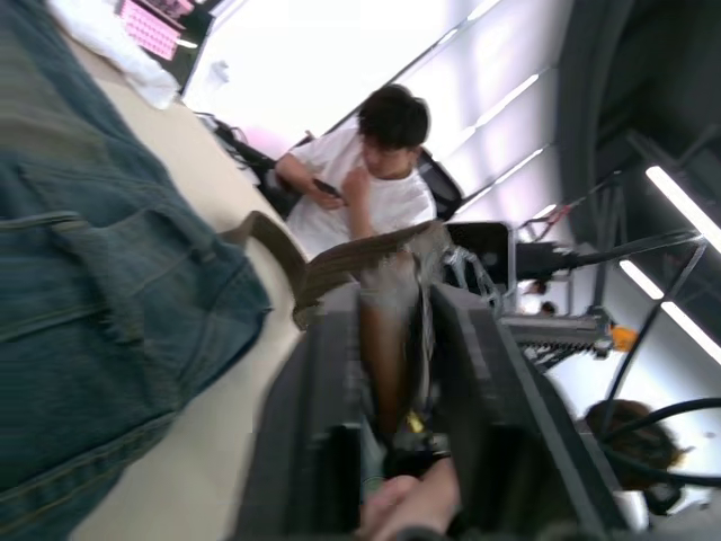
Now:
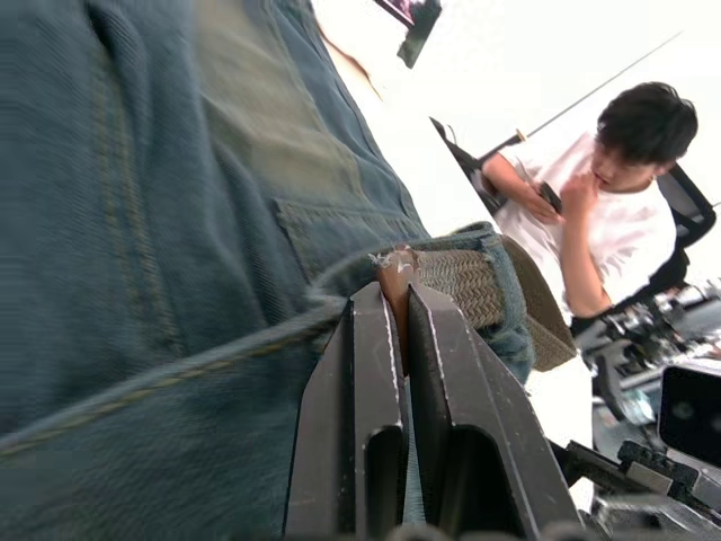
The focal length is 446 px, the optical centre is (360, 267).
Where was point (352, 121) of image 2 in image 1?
[100, 108]
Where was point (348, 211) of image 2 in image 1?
[97, 178]
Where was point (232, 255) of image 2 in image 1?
out of view
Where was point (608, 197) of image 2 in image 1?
[381, 184]
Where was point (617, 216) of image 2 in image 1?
[390, 199]
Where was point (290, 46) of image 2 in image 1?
[21, 37]
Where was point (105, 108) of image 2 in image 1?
out of view
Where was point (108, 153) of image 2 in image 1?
out of view
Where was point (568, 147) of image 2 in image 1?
[345, 143]
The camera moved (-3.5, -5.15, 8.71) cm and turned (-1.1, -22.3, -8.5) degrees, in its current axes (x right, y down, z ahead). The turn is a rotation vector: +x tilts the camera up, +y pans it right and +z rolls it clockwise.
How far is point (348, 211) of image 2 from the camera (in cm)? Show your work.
In image 1: (97, 178)
Lens distortion: small
Corrected for the turn = (97, 178) rotated by (1.1, 22.3, 8.5) degrees = (308, 159)
Parallax in y = 159 - 211 = -52 px
Pixels from centre = 159 - 267 = -108 px
Depth = (focal length * move down - pixels from centre * move ahead) / parallax = (446 * (-5.15) - (-108) * 8.71) / (-52) = (-2296.9 - (-940.68)) / (-52) = -1356.22 / (-52) = 26.1 cm
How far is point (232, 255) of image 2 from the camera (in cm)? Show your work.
In image 1: out of view, so can't triangulate
Depth by eye: about 15.8 cm
